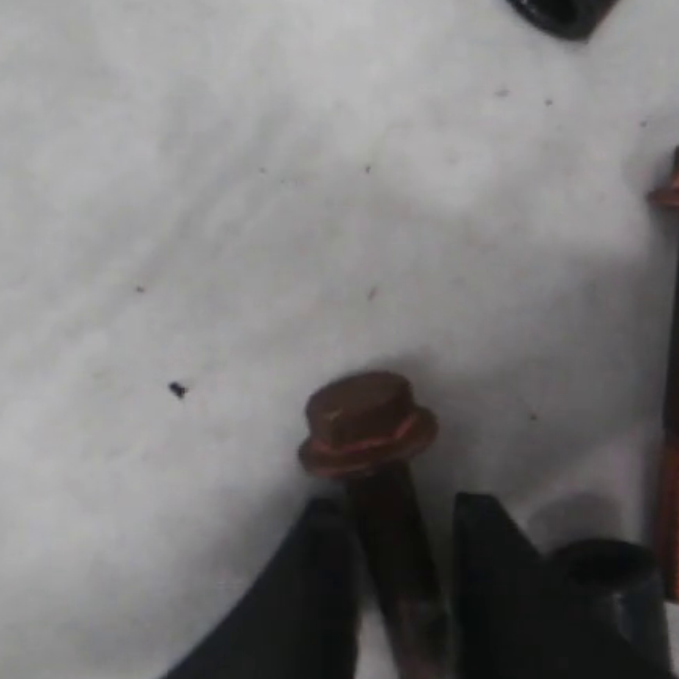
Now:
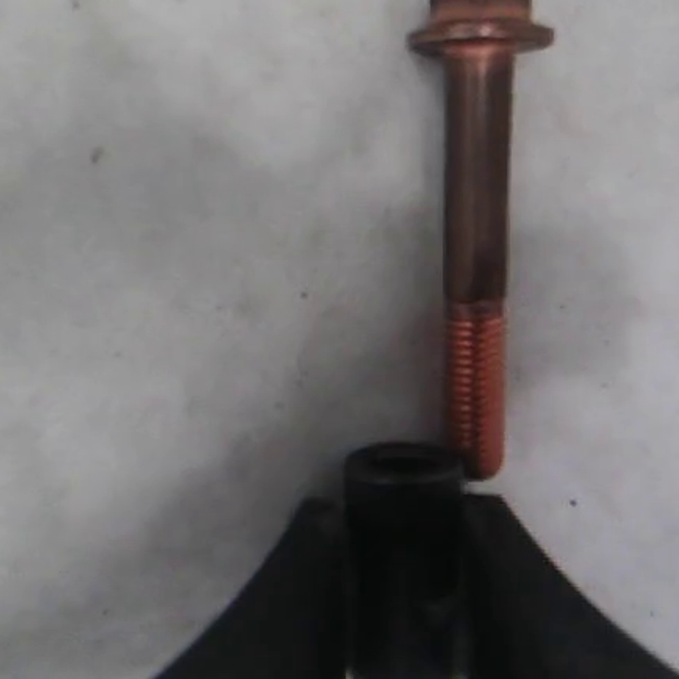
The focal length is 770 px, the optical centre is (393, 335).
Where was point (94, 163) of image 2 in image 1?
[372, 302]
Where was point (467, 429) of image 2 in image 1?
[678, 555]
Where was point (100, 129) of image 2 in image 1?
[380, 274]
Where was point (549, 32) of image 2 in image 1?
out of view
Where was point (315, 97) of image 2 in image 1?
[557, 245]
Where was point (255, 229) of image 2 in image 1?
[497, 359]
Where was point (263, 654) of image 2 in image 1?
on the gripper
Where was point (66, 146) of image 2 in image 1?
[352, 288]
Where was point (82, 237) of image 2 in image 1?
[356, 363]
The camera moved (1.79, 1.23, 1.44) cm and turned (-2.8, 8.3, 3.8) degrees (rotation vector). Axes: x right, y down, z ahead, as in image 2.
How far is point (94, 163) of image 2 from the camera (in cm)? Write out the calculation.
Match in image 1: (372, 302)
Lens distortion: small
Corrected for the turn = (372, 302) rotated by (2.8, -8.3, -3.8) degrees = (255, 269)
Shift in x = 255 - 94 = 161 px
Pixels from centre = 255 - 393 = -138 px
Depth = (focal length × move right - pixels from centre × move ahead) / shift = (770 × 1.79 - (-138) × 1.44) / 161 = (1378.3 - (-198.72)) / 161 = 1577.02 / 161 = 9.8 cm
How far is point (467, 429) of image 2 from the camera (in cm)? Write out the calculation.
Match in image 1: (678, 555)
Lens distortion: small
Corrected for the turn = (678, 555) rotated by (2.8, -8.3, -3.8) degrees = (566, 492)
Shift in x = 566 - 467 = 99 px
Pixels from centre = 566 - 393 = 173 px
Depth = (focal length × move right - pixels from centre × move ahead) / shift = (770 × 1.79 - 173 × 1.44) / 99 = (1378.3 - 249.12) / 99 = 1129.18 / 99 = 11.4 cm
